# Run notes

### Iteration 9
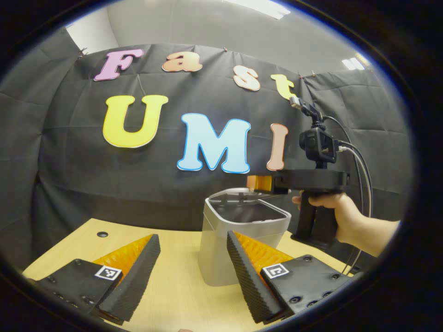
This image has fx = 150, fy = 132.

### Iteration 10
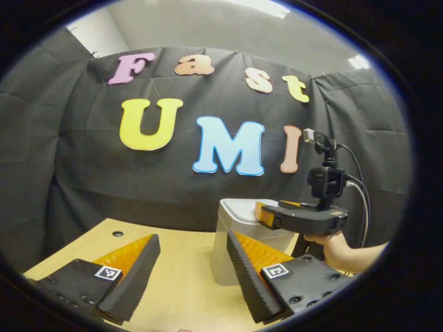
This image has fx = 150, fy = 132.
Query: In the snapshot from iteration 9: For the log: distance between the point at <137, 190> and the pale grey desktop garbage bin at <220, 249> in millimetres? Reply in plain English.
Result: The distance from the point at <137, 190> to the pale grey desktop garbage bin at <220, 249> is 559 mm.
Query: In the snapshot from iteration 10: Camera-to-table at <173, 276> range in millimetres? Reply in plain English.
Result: The camera is separated from the table at <173, 276> by 354 mm.
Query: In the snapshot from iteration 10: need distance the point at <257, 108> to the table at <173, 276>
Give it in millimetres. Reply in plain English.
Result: The direct distance between the point at <257, 108> and the table at <173, 276> works out to 1039 mm.
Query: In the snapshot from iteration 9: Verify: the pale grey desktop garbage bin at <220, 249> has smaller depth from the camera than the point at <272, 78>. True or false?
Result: True.
